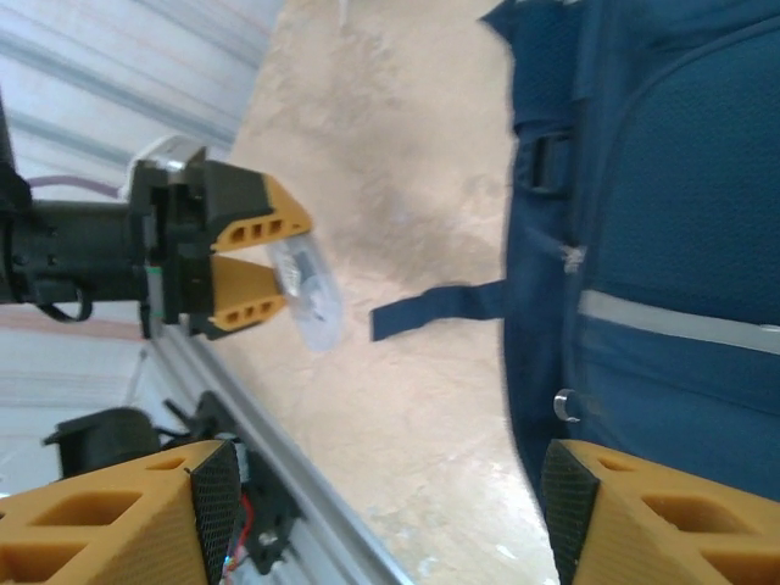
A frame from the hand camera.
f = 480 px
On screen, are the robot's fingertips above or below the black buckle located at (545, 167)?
Below.
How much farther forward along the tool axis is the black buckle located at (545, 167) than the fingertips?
6.7 in.
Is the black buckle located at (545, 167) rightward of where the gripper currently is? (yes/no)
Yes.
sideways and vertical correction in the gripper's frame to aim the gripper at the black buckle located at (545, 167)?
Right: 3.0 in, then up: 0.8 in.
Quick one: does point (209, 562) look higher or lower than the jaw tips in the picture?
Lower.
